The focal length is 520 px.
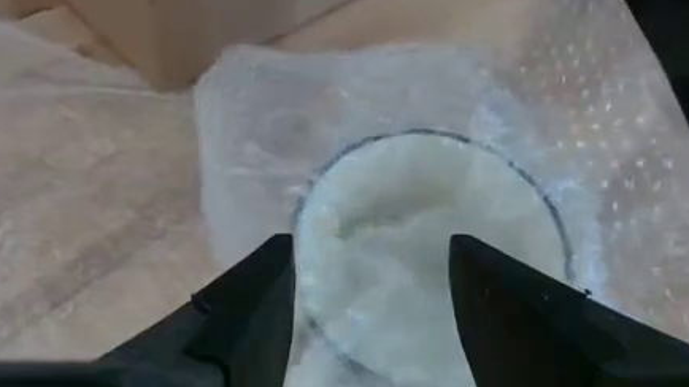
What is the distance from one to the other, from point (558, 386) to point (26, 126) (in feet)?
1.017

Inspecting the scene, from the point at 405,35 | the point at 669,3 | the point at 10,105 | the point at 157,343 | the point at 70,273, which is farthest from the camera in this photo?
the point at 405,35

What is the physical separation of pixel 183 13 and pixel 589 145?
27.5 cm

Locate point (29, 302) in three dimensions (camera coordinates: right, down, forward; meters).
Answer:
(-0.146, 0.050, 0.234)

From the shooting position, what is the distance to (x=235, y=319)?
0.068 meters

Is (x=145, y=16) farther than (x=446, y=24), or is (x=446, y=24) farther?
(x=446, y=24)

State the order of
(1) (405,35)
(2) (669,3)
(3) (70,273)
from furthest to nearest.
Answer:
(1) (405,35), (3) (70,273), (2) (669,3)

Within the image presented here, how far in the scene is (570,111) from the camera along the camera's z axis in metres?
0.369

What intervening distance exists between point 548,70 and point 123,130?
1.012ft

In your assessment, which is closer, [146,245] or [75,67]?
[146,245]

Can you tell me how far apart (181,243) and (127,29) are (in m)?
0.135

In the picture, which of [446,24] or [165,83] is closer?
[165,83]

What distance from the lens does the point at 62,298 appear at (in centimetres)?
23.8

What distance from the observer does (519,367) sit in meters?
0.078

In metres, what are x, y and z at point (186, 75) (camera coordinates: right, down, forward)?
(-0.100, -0.075, 0.319)

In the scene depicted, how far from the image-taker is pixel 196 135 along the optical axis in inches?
11.99

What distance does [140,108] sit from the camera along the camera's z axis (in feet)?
1.013

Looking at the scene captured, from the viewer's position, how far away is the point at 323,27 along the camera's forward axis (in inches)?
14.89

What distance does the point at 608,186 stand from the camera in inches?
13.12

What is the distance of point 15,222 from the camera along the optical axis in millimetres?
253

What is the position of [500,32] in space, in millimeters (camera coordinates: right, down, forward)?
(126, -130, 413)

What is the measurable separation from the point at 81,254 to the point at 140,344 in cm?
21.8

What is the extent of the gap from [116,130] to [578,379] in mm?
290
